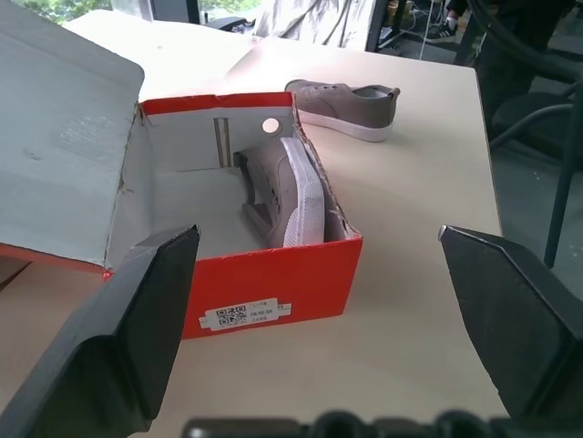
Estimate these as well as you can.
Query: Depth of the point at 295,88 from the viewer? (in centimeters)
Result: 44.6 centimeters
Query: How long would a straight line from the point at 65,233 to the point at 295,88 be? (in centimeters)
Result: 33.6 centimeters
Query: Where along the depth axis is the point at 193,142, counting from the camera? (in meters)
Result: 0.347 meters
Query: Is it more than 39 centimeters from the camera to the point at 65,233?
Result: no
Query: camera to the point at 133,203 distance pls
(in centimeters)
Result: 25.8 centimeters
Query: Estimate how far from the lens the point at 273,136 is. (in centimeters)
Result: 35.5 centimeters
